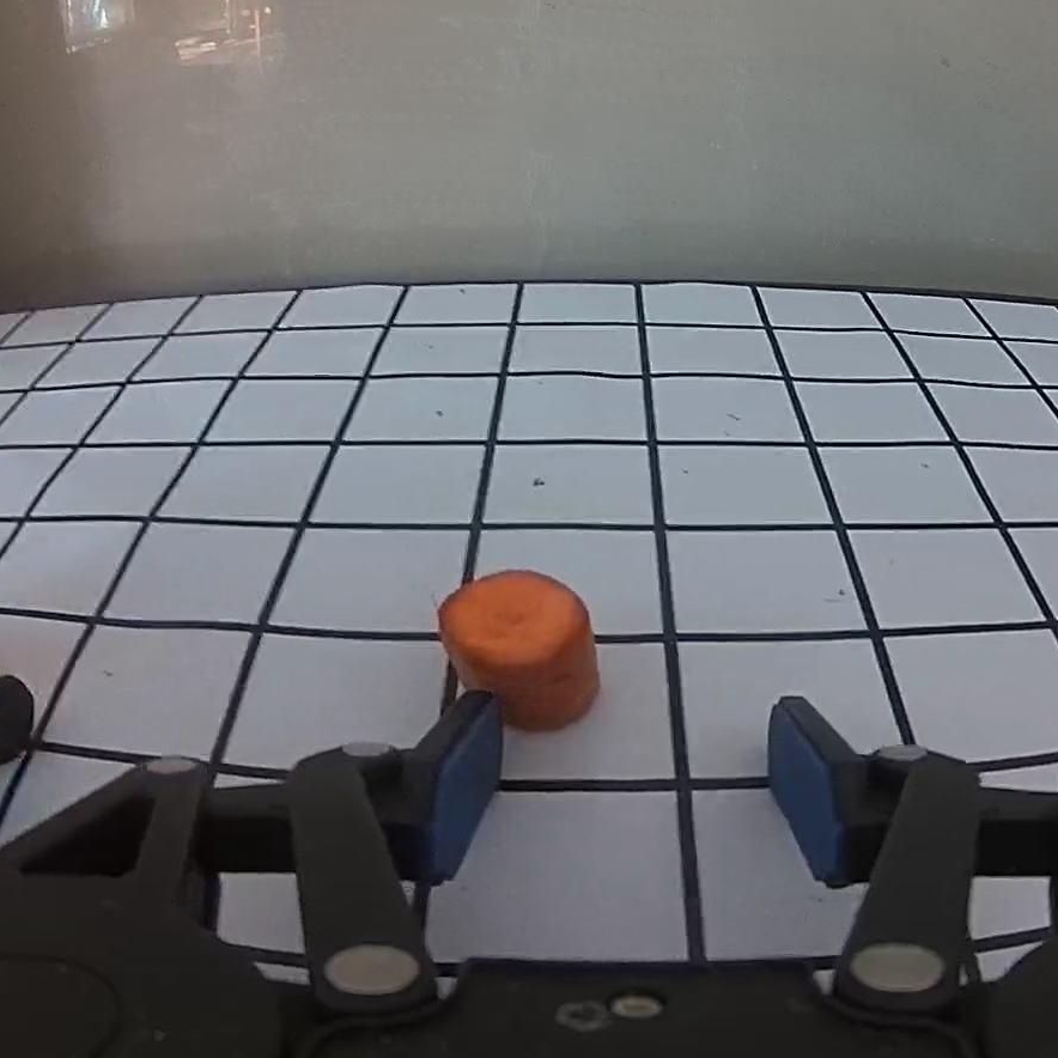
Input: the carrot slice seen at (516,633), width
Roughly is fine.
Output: It measures about 2 cm.
